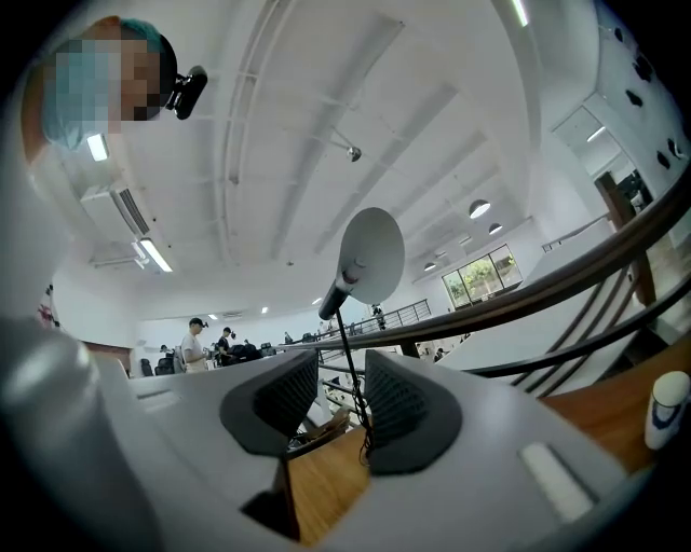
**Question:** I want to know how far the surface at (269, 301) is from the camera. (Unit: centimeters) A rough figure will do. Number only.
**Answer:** 529

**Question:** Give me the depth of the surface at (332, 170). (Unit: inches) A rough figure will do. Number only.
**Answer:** 121

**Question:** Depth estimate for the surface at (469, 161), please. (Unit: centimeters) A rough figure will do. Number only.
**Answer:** 309

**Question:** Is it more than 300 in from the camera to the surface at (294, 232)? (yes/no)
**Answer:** no

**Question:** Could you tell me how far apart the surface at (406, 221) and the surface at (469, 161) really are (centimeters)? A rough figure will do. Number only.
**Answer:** 266

